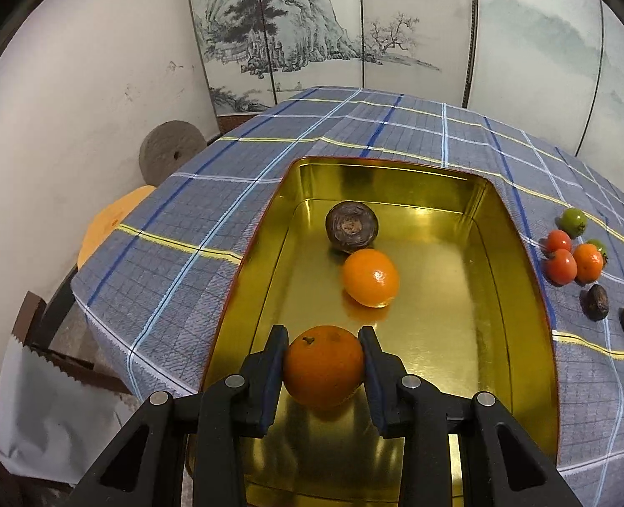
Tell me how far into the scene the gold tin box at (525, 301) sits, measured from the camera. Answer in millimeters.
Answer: about 118 millimetres
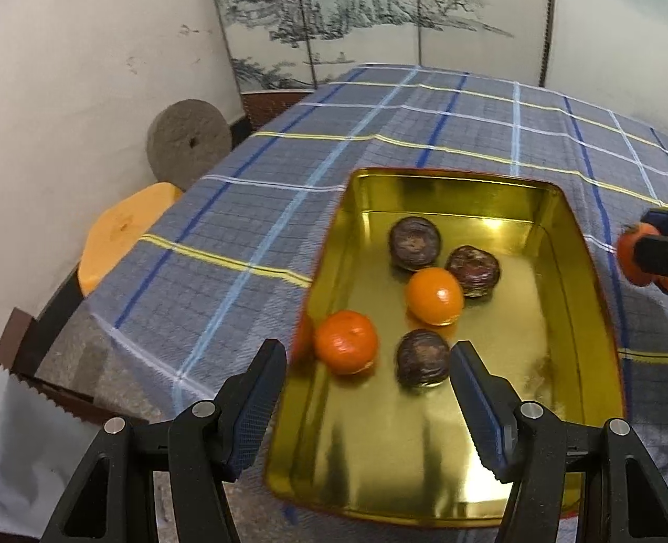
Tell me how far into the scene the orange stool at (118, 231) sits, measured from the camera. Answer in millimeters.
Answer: about 621 millimetres
